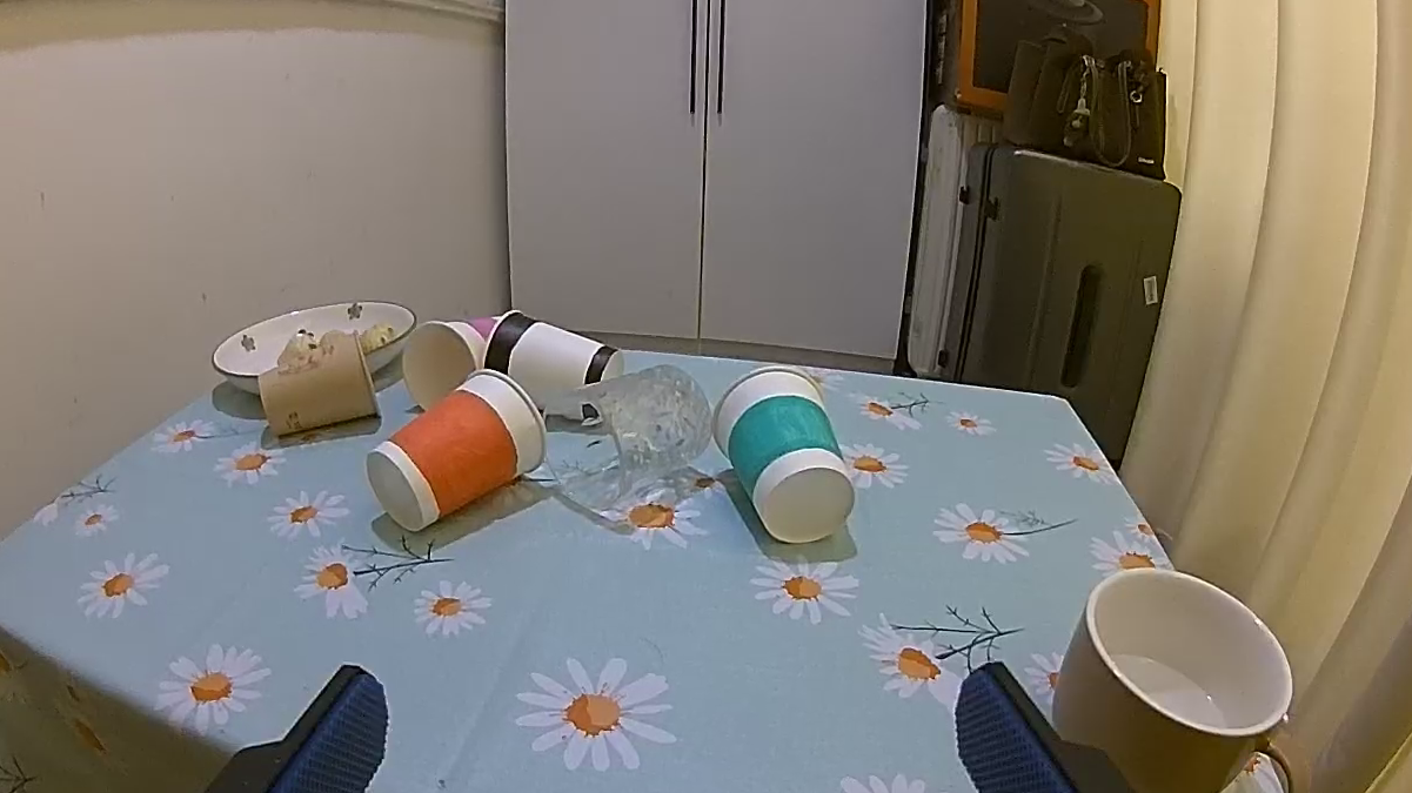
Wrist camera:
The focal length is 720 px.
If a vertical line is drawn on the image halfway between the beige mug and the orange-sleeved paper cup @ 475,442, is the beige mug to its left or right? -> right
If the wrist camera rolled 180 degrees about its lens axis, on which side of the orange-sleeved paper cup @ 475,442 would the beige mug appear, right or left? -> left
